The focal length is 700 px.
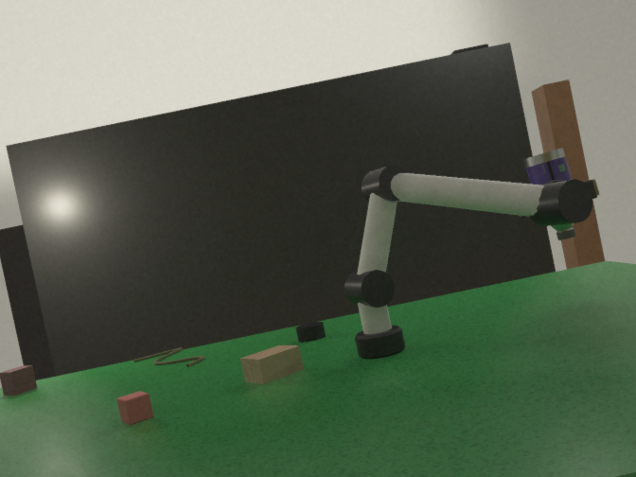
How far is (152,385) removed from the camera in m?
1.164

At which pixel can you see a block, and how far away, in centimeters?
(134, 408), 92.2 centimeters

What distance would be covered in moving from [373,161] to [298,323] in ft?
1.571

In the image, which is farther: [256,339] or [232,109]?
[232,109]

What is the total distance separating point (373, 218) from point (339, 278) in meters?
0.842

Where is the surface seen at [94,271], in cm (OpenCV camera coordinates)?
(-59.8, 8.7, 184.9)

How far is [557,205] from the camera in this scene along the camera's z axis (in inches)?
33.92

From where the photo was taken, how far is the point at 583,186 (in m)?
0.876

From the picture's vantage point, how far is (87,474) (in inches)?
29.02

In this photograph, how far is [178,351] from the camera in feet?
4.856

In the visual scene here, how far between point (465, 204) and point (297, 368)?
34.4 centimetres

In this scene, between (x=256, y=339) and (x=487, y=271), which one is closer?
(x=256, y=339)

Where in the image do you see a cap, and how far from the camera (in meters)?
[310,331], 1.280 meters

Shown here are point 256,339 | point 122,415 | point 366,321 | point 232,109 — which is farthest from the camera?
point 232,109

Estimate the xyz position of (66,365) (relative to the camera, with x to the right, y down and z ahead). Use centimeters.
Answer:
(-67.2, 34.1, 185.1)

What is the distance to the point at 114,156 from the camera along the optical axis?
184.5cm

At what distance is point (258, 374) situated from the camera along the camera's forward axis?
39.69 inches

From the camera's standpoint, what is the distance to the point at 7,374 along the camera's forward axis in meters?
1.362

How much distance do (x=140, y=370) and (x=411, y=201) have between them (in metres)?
0.656
